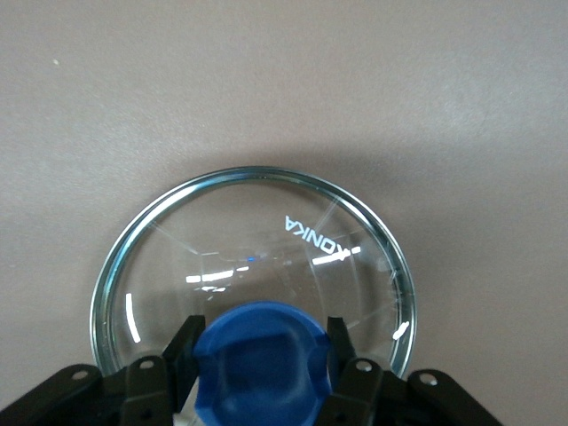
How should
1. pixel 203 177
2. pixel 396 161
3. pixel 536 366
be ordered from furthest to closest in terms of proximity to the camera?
pixel 536 366 > pixel 396 161 > pixel 203 177

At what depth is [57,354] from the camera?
0.189m

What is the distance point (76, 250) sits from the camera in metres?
0.183

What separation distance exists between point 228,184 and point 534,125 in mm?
188

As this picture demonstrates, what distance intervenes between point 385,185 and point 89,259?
0.558 ft

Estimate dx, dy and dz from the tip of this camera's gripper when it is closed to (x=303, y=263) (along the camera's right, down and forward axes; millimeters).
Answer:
(19, -37, 21)

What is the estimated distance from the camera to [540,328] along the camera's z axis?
22.8cm

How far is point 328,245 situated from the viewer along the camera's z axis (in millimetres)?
186

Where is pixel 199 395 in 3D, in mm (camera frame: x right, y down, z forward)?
(-33, 68, 130)

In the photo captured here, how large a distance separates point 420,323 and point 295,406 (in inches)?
4.49

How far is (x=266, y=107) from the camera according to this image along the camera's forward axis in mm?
186

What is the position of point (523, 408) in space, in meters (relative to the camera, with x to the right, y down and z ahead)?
(0.162, 0.132, 0.234)

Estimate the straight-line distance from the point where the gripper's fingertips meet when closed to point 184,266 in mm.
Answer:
59

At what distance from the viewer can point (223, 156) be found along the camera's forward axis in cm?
18.6

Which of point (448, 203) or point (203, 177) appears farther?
point (448, 203)

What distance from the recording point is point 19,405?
9.2 centimetres

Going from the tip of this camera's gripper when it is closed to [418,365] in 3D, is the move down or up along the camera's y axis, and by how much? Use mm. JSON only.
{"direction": "down", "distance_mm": 33}

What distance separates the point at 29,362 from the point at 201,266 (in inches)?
4.34

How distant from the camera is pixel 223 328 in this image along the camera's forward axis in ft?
0.438

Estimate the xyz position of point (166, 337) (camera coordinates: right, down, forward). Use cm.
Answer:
(-6.5, 6.5, 18.4)

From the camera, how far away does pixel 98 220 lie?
18.2cm

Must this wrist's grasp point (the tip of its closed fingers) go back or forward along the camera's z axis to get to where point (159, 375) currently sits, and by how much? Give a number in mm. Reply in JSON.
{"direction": "back", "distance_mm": 57}

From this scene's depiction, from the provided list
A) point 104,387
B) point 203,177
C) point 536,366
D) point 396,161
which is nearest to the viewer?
point 104,387

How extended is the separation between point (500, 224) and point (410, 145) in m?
0.079

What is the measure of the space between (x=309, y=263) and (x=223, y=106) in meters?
0.095

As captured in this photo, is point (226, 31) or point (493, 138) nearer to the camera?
point (226, 31)

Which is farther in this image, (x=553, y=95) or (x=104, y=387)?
(x=553, y=95)
